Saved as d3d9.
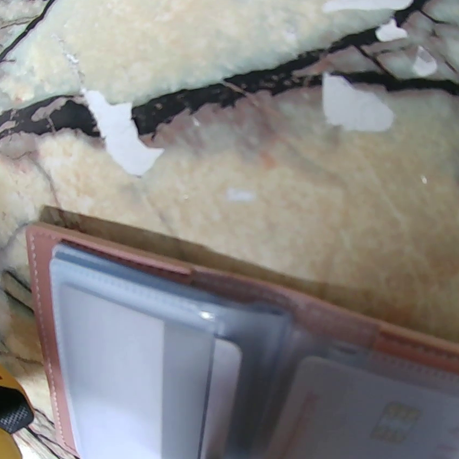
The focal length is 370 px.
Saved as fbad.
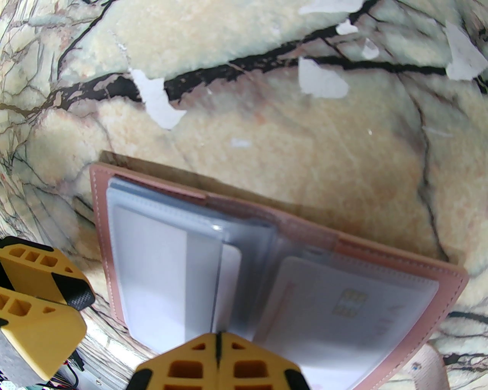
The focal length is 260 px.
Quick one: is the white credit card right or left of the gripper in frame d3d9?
Left.

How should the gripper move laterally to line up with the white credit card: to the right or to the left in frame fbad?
Left.

